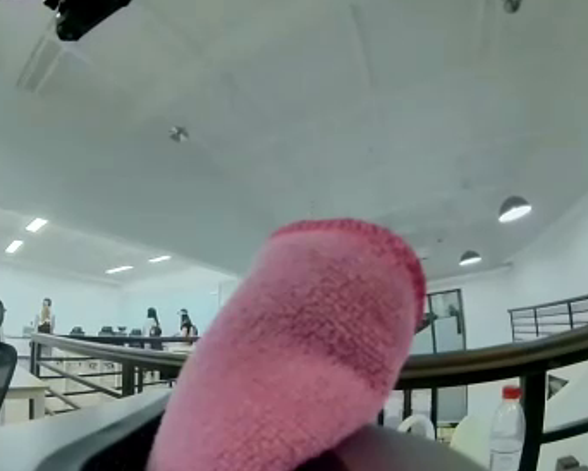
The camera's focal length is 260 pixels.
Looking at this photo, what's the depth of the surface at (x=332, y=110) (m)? Depth: 3.11 m.
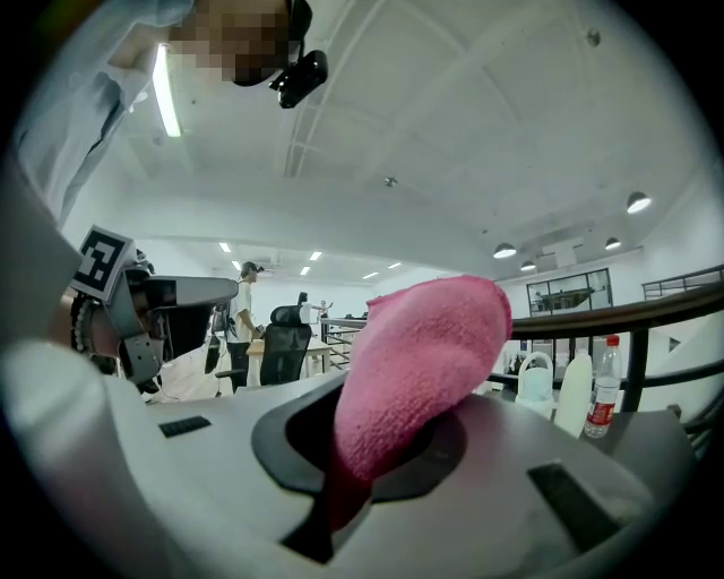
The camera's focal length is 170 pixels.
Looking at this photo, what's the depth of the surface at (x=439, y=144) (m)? Depth: 2.04 m.
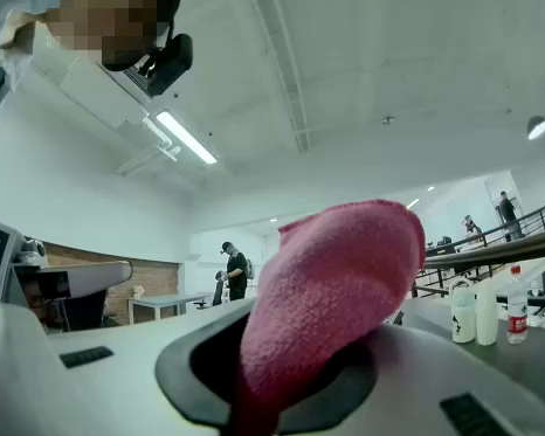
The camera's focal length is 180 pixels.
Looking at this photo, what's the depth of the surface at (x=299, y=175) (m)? Depth: 3.33 m.
